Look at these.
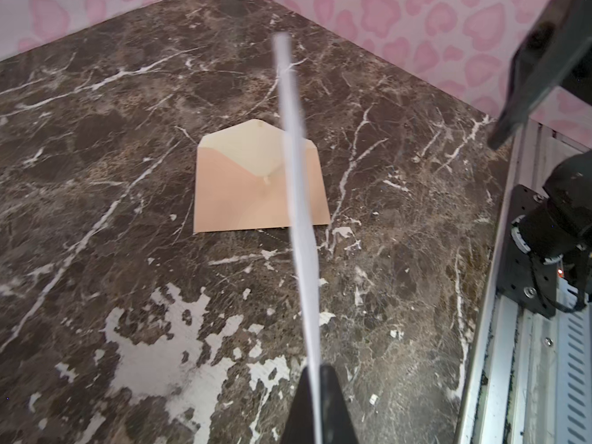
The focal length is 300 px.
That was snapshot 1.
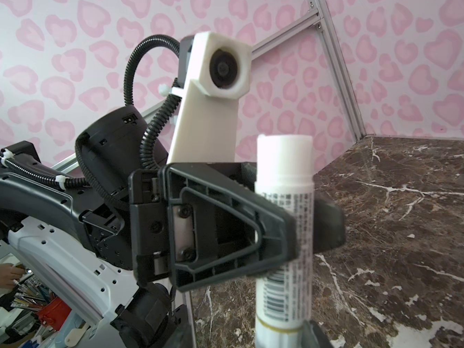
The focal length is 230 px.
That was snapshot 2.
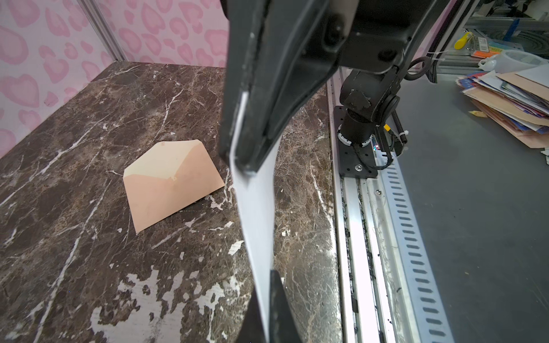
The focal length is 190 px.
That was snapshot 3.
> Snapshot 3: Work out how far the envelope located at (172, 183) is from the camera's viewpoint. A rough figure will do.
Roughly 35 cm from the viewpoint.
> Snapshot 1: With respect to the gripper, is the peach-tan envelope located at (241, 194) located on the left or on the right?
Easy: left.
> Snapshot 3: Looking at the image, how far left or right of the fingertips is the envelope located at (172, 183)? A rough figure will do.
Probably 17 cm left.
